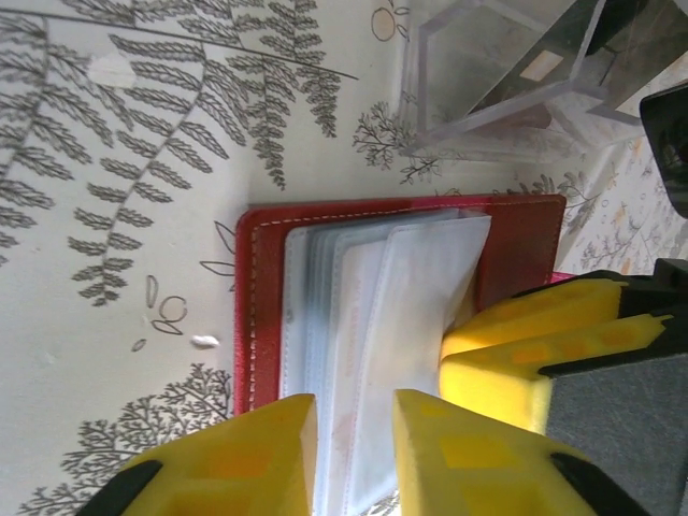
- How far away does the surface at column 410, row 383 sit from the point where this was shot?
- 5.6 inches.
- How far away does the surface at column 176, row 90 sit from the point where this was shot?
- 3.1 inches.
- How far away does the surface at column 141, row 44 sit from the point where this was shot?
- 2.9 inches.
